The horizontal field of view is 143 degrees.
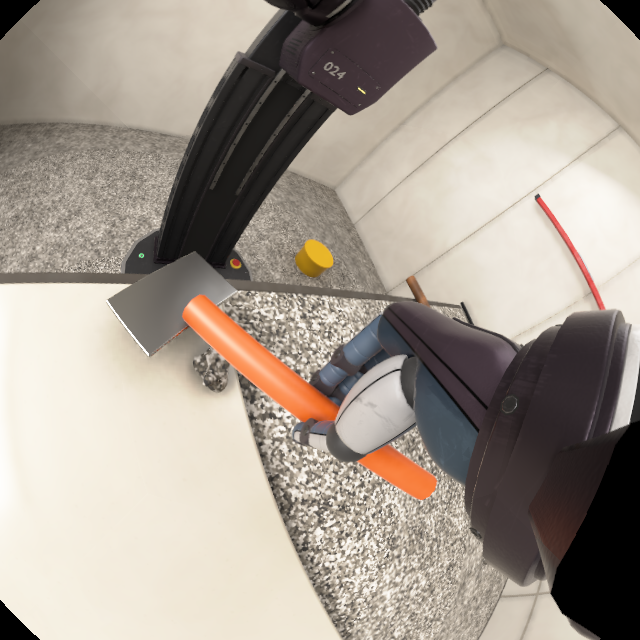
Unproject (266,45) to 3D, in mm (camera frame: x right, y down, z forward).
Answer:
(-103, -529, 280)

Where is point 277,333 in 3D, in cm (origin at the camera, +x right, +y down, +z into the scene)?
(-4.3, 1.4, 25.9)

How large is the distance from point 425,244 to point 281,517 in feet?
6.888

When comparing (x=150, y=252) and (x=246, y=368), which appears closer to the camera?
(x=246, y=368)

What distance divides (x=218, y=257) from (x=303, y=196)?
1531 mm

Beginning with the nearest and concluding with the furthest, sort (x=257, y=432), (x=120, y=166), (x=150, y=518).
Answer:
(x=150, y=518) → (x=257, y=432) → (x=120, y=166)

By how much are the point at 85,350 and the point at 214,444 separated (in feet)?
0.367

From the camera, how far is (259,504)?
0.490ft

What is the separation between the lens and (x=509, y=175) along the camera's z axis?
1.308m

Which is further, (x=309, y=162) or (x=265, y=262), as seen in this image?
(x=309, y=162)

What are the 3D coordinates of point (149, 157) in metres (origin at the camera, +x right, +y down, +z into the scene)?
(-1.123, -1.071, 1.183)

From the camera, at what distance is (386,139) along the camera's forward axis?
2080 mm

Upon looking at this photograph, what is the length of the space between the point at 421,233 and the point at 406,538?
209.0 centimetres

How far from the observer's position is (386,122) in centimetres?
188.8

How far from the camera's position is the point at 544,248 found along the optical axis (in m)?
1.201

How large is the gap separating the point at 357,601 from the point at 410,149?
268.7 cm

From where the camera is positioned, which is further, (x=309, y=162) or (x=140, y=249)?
(x=309, y=162)

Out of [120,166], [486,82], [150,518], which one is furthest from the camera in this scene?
[486,82]

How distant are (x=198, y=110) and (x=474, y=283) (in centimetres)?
243.1

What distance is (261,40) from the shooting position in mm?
267

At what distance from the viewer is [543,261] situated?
1.217m

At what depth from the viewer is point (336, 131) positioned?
1.897 meters

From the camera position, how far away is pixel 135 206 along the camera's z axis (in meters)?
1.006
